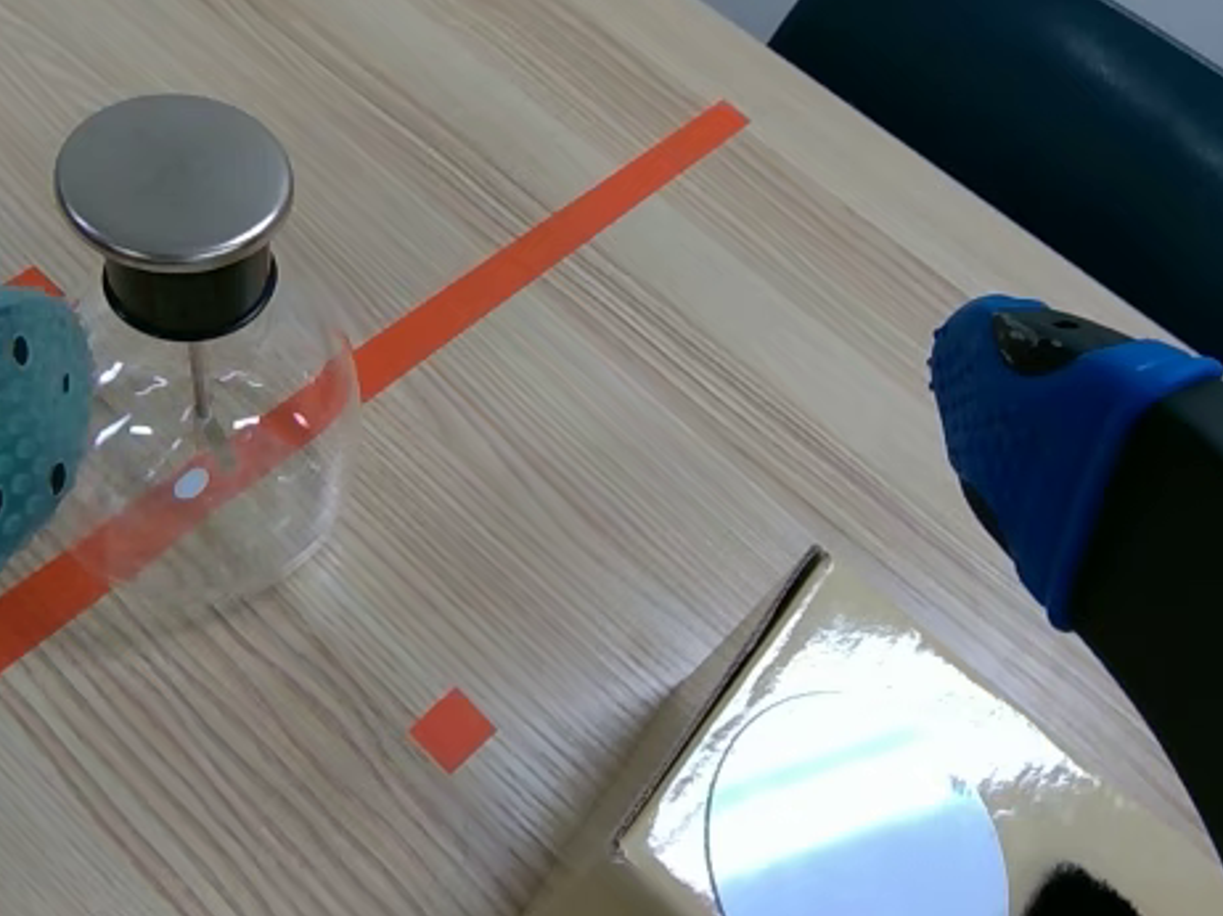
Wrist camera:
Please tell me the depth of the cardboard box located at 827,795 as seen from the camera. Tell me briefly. Looks like 9.1 in.
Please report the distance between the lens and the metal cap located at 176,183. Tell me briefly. Roughly 8.8 in from the viewpoint.
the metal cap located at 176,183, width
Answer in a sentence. It's about 1.9 in across.
